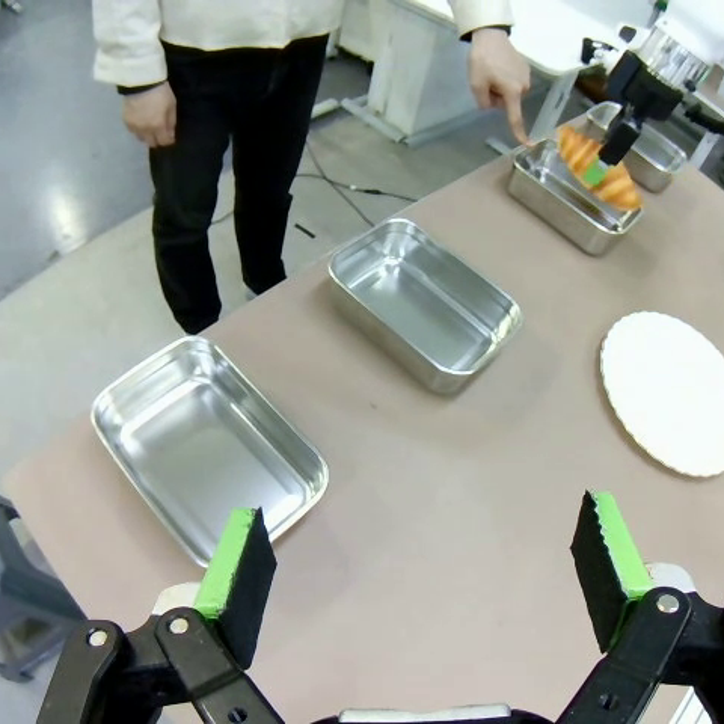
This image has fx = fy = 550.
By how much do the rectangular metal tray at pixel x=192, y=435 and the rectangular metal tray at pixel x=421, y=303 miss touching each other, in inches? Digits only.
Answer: 5.0
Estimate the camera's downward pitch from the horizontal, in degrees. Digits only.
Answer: 57
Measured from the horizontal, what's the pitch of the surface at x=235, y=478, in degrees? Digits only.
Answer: 2
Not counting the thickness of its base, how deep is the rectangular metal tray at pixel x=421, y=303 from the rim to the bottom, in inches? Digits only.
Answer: 1.9
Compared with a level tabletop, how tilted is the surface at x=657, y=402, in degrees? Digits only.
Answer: 3
